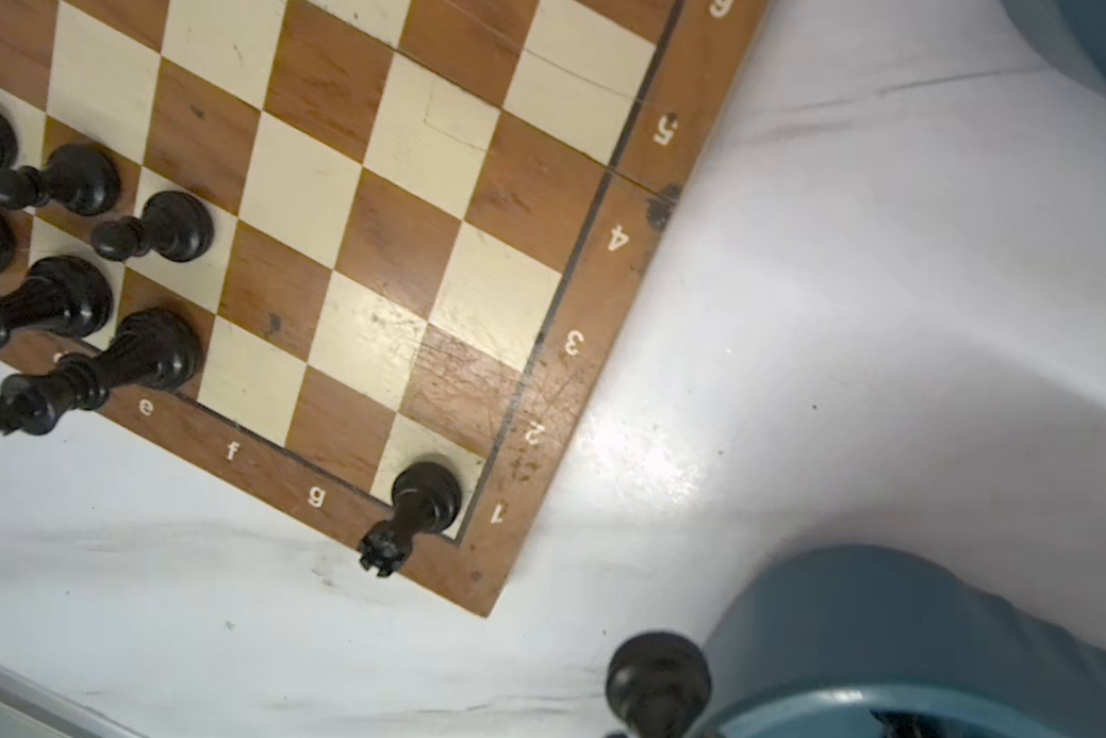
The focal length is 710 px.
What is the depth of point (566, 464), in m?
0.20
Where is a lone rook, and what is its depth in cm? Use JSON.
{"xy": [417, 497], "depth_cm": 17.8}
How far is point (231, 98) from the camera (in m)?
0.16
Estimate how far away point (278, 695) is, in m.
0.24
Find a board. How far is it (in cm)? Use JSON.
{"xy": [324, 37], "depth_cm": 15.5}
